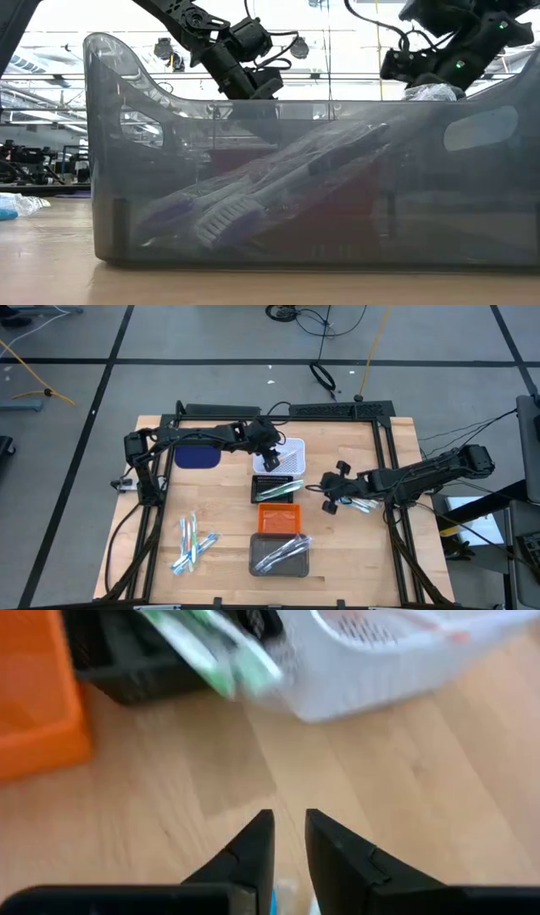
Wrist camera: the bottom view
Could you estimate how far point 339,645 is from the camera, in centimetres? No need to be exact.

It's 13 cm away.

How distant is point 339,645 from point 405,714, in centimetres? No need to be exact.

About 12 cm apart.

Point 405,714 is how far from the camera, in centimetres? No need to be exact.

About 23 cm.

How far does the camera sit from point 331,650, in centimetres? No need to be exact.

14 cm or so.

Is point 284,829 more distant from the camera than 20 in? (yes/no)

No.

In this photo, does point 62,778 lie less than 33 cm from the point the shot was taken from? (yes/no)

Yes.

